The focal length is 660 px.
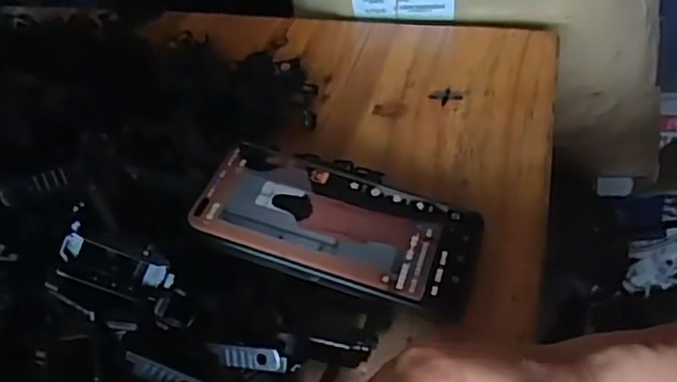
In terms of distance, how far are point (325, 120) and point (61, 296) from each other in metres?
0.245

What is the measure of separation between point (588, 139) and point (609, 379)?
46.3 centimetres

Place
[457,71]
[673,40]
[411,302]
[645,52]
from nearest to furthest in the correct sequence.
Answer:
[411,302]
[457,71]
[645,52]
[673,40]

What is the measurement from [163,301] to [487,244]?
0.182 m

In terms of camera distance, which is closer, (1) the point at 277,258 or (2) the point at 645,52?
(1) the point at 277,258

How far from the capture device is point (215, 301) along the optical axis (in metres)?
0.353

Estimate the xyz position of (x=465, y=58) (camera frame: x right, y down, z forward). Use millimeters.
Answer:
(102, -105, 538)

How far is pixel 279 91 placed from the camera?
0.519 meters

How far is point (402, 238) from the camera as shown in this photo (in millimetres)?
379

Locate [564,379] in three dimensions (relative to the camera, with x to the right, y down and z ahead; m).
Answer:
(0.088, 0.073, 0.253)

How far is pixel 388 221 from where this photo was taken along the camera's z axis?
0.388 meters

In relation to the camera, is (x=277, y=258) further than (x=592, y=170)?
No

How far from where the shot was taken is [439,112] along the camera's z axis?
491mm

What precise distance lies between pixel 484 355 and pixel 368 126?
0.263 metres

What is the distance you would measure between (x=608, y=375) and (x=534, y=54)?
315 millimetres

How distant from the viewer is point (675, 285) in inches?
47.76

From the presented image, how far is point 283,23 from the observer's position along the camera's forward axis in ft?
1.956

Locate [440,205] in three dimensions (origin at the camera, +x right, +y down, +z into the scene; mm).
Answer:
(62, 9, 399)

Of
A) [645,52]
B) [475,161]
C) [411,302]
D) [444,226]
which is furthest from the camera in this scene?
[645,52]

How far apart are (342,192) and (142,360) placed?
15.5 centimetres

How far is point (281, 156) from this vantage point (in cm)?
41.1

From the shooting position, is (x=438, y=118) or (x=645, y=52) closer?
(x=438, y=118)

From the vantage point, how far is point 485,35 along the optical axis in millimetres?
559
